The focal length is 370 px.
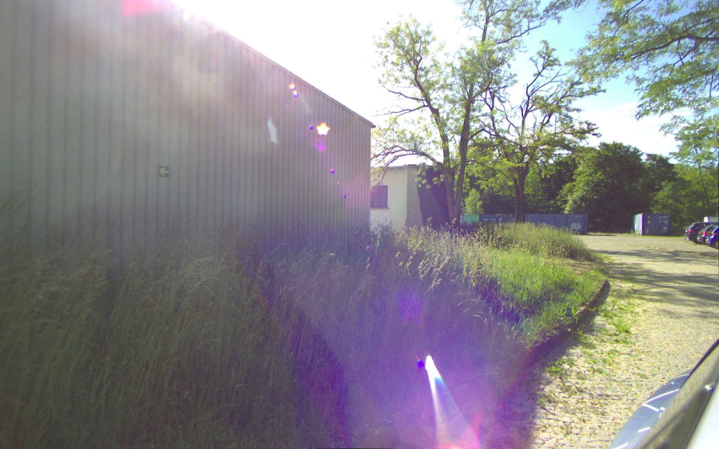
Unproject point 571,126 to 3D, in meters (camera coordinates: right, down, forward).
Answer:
(12.73, -5.29, 21.86)

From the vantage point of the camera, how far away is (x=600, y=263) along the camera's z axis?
46.6 ft

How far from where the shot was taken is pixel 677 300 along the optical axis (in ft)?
24.5

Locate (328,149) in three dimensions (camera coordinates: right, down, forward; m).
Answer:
(-0.70, -1.83, 10.04)

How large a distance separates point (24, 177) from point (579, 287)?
31.5 feet

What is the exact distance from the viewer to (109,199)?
5.58 m

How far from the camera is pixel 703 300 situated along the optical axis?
752 cm

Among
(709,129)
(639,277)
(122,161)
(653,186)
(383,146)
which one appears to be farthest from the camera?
(653,186)

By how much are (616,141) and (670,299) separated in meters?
62.3

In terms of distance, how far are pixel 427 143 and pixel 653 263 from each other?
10578 mm

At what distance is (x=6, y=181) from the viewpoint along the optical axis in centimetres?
460

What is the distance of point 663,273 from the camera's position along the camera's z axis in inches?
458

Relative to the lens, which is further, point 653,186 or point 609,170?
point 653,186

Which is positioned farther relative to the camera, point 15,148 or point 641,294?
point 641,294

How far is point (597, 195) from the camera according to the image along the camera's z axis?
57186 millimetres

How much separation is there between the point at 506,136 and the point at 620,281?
11056 millimetres

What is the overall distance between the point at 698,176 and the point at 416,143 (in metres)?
55.4

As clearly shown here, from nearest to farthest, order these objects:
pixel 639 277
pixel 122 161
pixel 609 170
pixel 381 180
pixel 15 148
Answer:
pixel 15 148, pixel 122 161, pixel 639 277, pixel 381 180, pixel 609 170

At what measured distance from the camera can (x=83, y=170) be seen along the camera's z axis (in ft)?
17.4

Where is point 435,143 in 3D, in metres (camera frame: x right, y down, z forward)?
(4.45, -4.06, 20.41)

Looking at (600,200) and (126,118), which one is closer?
(126,118)

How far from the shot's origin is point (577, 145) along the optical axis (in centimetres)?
2523

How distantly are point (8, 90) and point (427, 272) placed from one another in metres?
6.20
